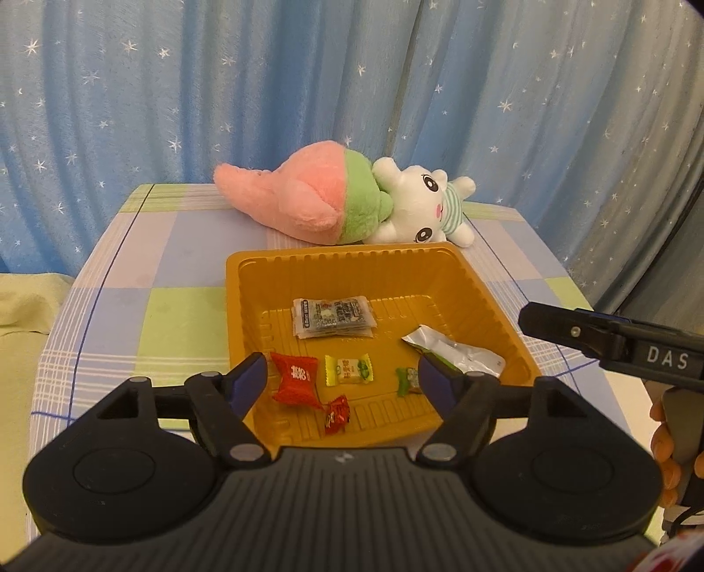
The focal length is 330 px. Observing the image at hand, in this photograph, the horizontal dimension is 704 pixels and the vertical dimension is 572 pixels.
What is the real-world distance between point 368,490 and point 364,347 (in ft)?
0.975

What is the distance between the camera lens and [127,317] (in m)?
0.316

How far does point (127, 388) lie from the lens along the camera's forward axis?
0.257ft

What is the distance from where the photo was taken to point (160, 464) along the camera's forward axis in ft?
0.165

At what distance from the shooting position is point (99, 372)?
10.25 inches

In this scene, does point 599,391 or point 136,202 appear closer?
point 599,391

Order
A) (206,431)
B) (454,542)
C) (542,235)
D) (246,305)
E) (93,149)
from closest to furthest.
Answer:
(454,542), (206,431), (246,305), (93,149), (542,235)

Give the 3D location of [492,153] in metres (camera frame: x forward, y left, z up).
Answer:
(0.627, -0.322, 0.274)

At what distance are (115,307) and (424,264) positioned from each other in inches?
14.94

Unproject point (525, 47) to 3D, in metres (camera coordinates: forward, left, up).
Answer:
(0.453, -0.359, 0.458)

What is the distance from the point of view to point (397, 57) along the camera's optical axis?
0.454 meters

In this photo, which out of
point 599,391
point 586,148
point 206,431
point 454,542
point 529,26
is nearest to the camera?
point 454,542

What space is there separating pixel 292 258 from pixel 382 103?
346mm

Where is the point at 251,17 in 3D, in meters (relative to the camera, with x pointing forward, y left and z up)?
(0.394, 0.152, 0.429)

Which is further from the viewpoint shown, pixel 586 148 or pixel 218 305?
pixel 586 148

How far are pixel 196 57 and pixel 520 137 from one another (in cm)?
66.2

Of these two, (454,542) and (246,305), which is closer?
(454,542)

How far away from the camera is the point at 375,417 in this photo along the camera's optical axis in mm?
288

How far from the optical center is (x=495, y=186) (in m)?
0.675

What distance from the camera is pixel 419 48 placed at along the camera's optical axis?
1.497 feet

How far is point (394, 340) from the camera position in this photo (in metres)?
0.359

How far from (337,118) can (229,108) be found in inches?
7.73

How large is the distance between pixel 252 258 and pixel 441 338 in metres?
0.215
